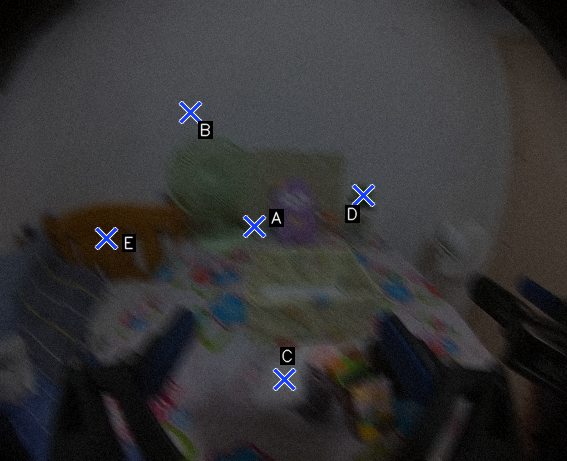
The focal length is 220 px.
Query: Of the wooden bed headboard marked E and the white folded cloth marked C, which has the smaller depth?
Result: The white folded cloth
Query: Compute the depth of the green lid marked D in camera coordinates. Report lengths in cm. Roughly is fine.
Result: 63 centimeters
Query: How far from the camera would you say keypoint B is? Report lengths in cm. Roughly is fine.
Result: 59 centimeters
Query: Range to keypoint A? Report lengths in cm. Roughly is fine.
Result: 79 centimeters
